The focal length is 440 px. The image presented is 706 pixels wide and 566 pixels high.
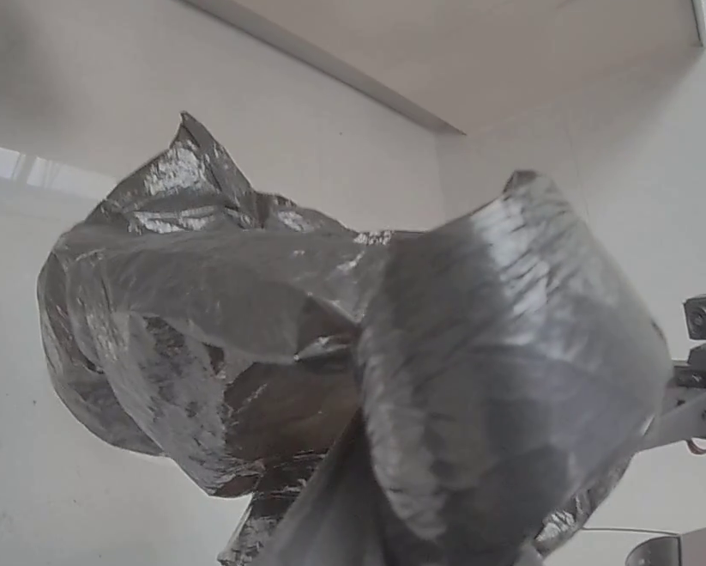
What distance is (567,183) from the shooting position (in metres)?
0.98

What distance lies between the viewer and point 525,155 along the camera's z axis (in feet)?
3.48

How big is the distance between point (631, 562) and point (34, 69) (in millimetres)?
923

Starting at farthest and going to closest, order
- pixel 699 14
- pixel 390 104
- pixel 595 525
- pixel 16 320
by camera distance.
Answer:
pixel 390 104 → pixel 595 525 → pixel 699 14 → pixel 16 320

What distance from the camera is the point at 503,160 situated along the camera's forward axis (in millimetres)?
1105

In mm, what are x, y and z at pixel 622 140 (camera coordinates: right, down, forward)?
(623, -306, 877)

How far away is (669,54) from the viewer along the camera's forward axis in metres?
0.78

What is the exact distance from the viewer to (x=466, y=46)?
79.3cm

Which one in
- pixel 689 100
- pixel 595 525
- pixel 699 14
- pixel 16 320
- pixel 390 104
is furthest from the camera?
pixel 390 104

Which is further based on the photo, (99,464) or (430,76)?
(430,76)

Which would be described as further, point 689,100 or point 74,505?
point 689,100

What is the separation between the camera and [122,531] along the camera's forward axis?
54.4cm

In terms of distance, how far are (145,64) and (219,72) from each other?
0.15m

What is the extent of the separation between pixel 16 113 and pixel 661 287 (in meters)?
1.18

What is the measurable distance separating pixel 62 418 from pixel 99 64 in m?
0.51

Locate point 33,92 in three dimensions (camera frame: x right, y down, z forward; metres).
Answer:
(-0.457, -0.241, 0.510)

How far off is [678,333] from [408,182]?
2.442 ft

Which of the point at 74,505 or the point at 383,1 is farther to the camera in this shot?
the point at 383,1

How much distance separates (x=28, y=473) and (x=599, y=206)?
1133mm

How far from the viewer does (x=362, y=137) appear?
1.04 m

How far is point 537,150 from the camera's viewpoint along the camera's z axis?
103.3 cm

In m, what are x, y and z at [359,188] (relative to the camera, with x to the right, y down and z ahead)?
(0.012, -0.214, 1.003)

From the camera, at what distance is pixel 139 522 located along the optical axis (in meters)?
0.56
